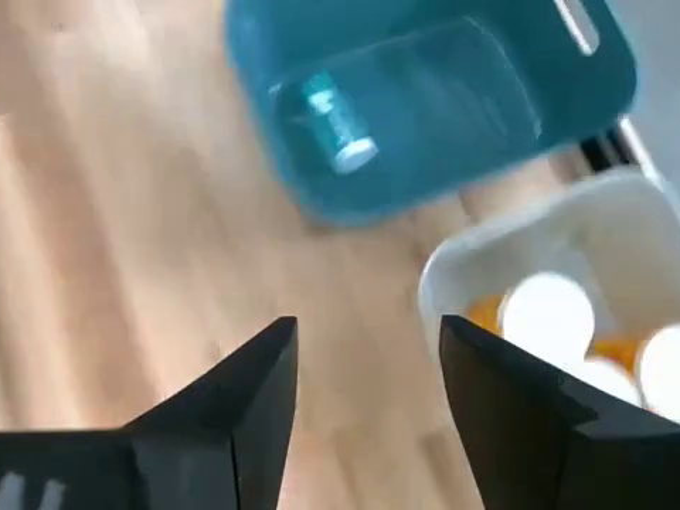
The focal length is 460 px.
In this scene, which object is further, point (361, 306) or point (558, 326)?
point (361, 306)

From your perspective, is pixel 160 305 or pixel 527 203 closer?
pixel 160 305

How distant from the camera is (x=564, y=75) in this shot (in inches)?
11.15

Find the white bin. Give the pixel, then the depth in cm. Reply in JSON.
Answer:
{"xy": [628, 262], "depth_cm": 26.8}

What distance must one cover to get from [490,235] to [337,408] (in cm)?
13.4

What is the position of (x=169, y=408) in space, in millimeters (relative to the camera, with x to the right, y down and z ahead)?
(-24, 21, 63)

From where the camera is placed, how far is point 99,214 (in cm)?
28.5

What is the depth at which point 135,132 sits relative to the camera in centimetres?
29.7

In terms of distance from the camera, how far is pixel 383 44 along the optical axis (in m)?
0.314

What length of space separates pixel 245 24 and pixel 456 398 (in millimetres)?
227

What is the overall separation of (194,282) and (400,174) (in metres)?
0.148

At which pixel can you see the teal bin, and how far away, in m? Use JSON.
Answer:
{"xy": [437, 99], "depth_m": 0.311}

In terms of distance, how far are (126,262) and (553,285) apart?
0.800 feet

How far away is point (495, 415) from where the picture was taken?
78mm

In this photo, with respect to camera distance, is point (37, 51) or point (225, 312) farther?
point (37, 51)

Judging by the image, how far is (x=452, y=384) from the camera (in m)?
0.096

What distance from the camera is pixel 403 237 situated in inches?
11.65

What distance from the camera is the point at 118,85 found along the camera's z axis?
302 mm

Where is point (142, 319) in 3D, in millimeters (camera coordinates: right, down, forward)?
(-120, 39, 275)
